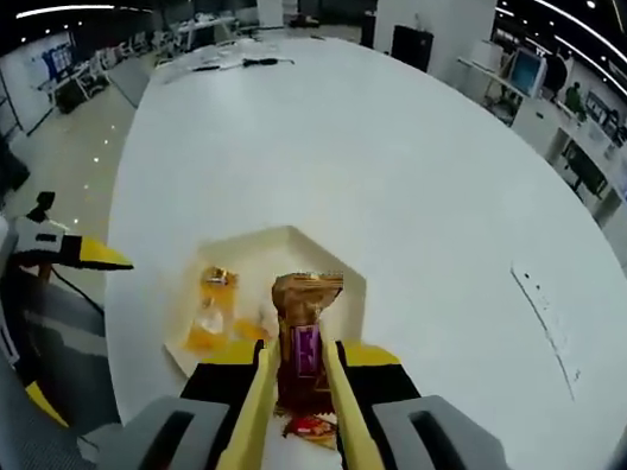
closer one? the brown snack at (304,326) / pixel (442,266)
The brown snack at (304,326)
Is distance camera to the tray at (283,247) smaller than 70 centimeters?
Yep
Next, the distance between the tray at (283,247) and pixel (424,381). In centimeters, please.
23.0 centimeters
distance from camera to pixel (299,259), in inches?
11.6 inches
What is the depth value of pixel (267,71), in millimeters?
742 millimeters
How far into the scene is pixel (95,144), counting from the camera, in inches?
86.0 inches
